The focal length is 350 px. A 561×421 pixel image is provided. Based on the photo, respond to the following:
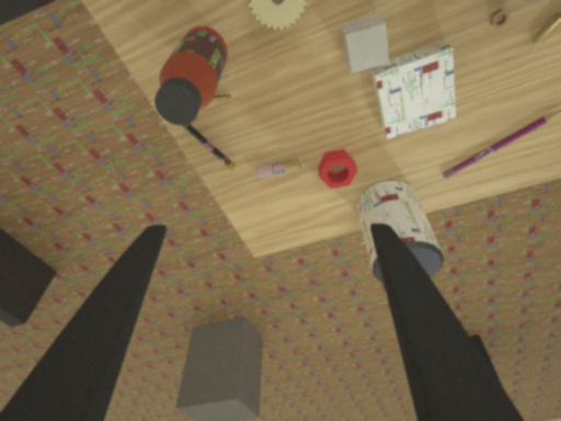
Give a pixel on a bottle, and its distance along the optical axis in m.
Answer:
[191, 76], 0.248 m

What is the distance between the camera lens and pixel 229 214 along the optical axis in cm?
46.9

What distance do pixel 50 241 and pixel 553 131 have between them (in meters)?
2.091

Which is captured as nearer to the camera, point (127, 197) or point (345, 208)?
point (345, 208)

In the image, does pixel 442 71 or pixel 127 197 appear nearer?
pixel 442 71

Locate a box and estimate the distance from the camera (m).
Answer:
(415, 90), 0.332 m

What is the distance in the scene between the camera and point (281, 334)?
7.991ft

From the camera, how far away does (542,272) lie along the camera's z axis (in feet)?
6.446

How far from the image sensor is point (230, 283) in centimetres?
205.0

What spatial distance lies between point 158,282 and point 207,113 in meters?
1.867

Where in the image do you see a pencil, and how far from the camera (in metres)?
[209,146], 0.390 metres

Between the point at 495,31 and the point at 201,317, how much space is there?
2.272m

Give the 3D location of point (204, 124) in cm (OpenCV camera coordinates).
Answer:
(-8.3, -9.4, 38.1)

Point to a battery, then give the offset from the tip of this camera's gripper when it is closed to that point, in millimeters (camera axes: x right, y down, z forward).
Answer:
(278, 169), offset (3, -54, 264)

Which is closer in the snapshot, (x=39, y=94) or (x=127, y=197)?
(x=39, y=94)

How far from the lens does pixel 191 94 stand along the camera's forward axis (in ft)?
0.778

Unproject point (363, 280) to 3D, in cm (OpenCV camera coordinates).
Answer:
(47.8, 40.2, 202.1)

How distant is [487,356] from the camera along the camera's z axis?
7.518ft

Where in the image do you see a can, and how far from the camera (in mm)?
[404,220], 371 mm

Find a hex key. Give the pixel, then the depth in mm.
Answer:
(220, 98), 357 mm

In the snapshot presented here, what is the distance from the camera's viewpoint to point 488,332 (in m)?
2.398

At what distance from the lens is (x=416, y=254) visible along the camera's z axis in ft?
1.165

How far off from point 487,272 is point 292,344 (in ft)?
4.474
